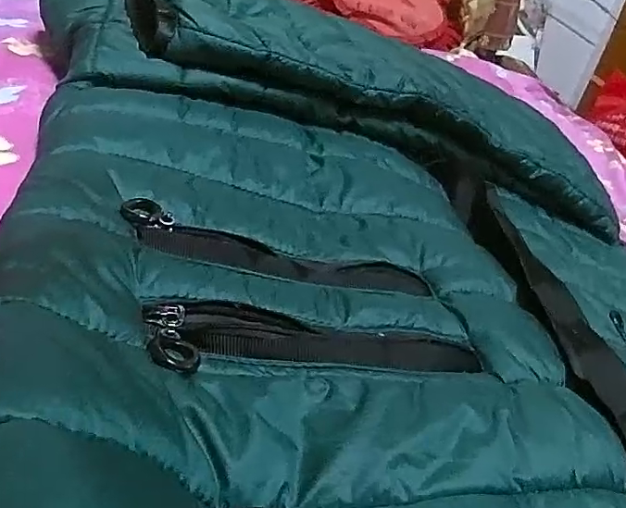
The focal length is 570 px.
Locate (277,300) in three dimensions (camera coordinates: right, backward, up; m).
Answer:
(-0.011, -0.179, -0.014)

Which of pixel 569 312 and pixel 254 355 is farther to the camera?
pixel 569 312

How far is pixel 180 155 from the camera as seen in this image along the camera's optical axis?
0.236 m

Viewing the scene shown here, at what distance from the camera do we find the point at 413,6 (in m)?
1.138

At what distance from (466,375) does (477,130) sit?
8.20 inches

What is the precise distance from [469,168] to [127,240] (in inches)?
9.79

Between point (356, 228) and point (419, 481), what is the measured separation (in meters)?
0.124

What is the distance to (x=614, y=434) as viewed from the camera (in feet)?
0.656

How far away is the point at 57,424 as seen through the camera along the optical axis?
0.343ft

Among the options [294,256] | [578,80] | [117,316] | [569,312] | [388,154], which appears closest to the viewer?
[117,316]

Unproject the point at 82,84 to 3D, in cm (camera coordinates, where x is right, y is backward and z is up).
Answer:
(-10.9, -26.6, 9.0)

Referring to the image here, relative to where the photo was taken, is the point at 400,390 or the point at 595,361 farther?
the point at 595,361

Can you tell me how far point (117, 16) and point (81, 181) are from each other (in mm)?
174

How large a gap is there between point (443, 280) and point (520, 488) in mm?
99

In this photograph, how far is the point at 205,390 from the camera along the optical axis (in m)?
0.139

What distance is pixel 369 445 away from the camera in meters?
0.147

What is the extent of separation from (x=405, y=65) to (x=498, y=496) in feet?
0.903

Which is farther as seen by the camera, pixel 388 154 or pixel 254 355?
pixel 388 154

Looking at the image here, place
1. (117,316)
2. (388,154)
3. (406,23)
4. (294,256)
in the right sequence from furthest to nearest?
(406,23) > (388,154) > (294,256) > (117,316)

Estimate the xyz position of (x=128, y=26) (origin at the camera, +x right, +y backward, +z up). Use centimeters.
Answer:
(-9.7, -30.9, 13.9)

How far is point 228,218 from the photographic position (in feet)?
0.688

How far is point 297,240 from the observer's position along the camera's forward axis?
0.217 meters

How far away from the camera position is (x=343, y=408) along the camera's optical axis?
154 mm
